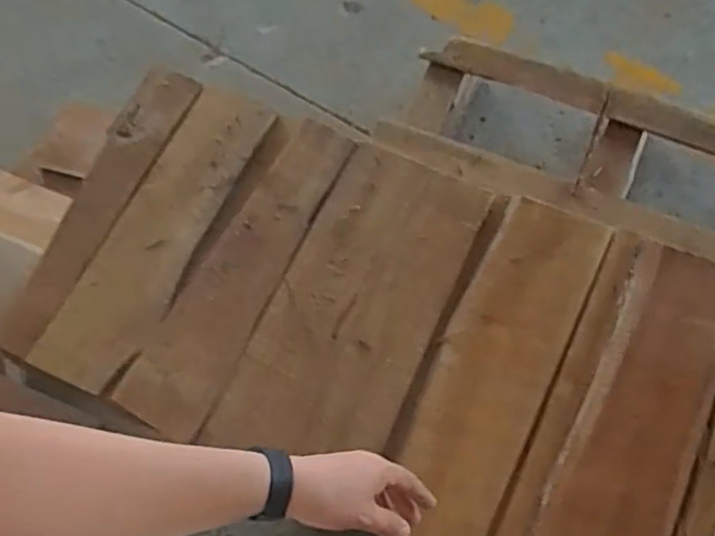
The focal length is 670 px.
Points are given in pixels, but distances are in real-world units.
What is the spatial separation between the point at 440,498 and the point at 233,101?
69.0cm

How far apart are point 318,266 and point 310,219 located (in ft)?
0.251

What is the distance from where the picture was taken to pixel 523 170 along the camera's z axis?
4.772 ft

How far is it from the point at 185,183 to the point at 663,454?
2.656 feet

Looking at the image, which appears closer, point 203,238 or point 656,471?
point 656,471

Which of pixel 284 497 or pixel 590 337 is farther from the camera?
pixel 590 337

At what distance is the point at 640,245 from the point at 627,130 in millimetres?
696

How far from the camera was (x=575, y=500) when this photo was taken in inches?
30.36

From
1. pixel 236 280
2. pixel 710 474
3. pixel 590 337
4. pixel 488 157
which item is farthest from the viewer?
pixel 488 157

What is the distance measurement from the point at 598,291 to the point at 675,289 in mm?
103

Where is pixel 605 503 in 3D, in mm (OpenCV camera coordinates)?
(305, 290, 760)

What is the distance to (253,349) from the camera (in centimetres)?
97.7

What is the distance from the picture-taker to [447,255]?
973mm

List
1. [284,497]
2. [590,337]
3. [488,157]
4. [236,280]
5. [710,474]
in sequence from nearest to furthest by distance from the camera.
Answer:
[284,497]
[710,474]
[590,337]
[236,280]
[488,157]

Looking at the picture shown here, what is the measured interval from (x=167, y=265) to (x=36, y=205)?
2.903ft

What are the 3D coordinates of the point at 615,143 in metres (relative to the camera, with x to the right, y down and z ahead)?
(0.585, -0.280, 1.500)

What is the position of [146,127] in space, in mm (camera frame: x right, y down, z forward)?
(-321, -211, 1221)

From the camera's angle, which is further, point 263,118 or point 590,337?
point 263,118

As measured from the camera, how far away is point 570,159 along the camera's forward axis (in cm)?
156.9

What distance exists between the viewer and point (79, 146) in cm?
188.5

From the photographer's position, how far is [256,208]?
1.066 meters

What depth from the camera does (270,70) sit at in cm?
195.6

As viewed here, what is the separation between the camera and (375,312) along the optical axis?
96.1 cm
